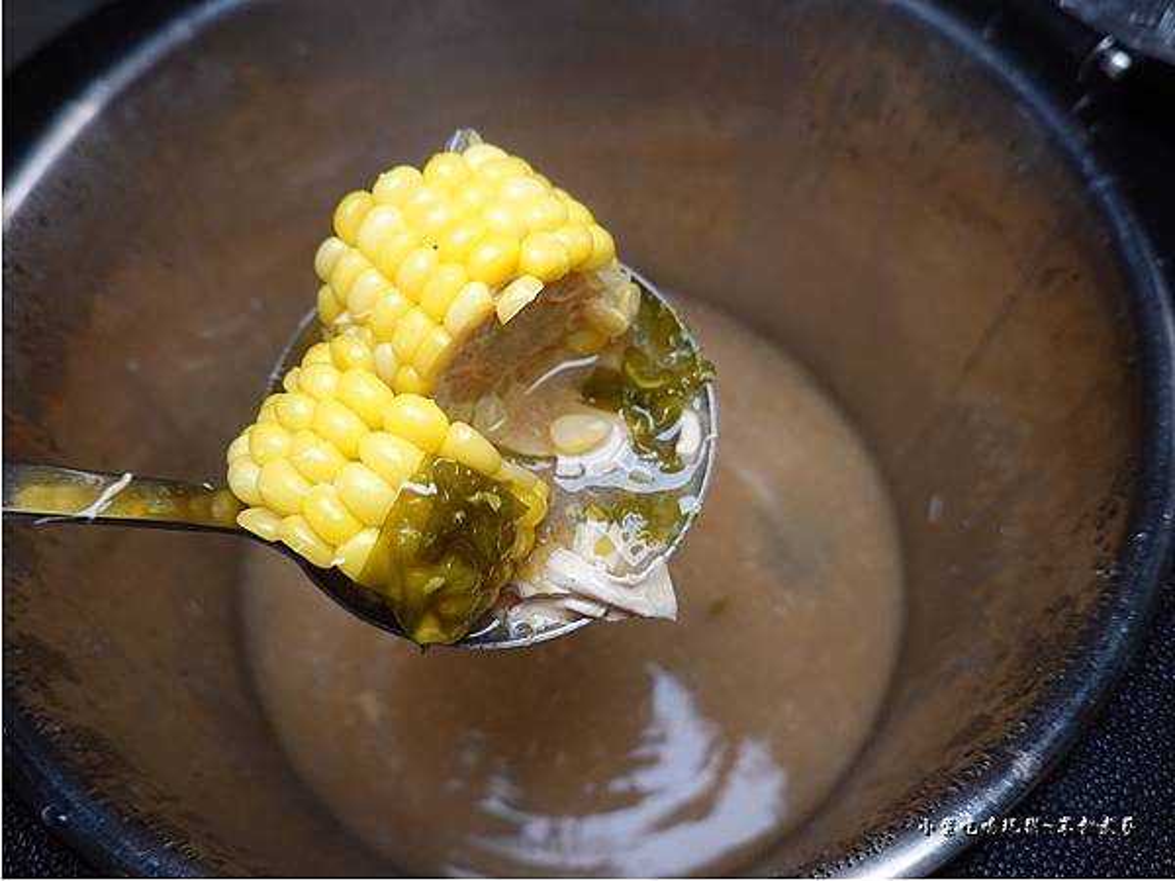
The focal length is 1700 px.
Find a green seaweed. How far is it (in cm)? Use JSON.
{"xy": [445, 551], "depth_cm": 29.3}
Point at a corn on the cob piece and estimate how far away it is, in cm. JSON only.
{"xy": [469, 269], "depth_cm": 30.2}
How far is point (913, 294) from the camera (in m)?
0.401
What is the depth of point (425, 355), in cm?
30.0
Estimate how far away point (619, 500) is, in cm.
33.5
